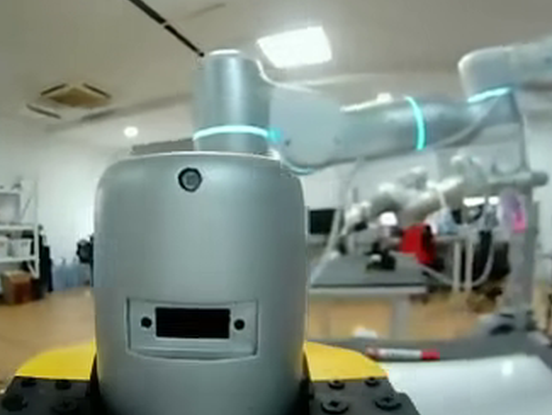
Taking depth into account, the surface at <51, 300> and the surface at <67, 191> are 6 ft apart.
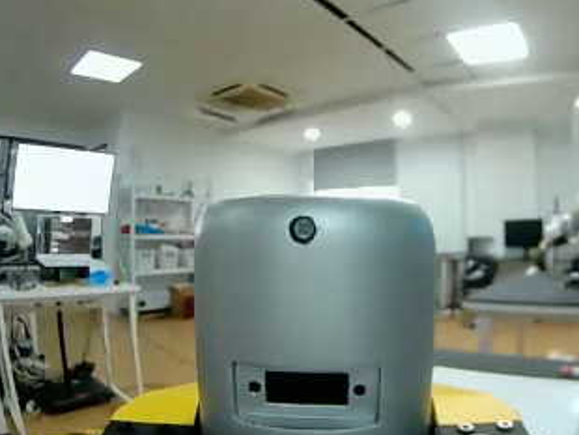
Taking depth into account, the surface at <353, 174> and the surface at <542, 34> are 11 ft apart.
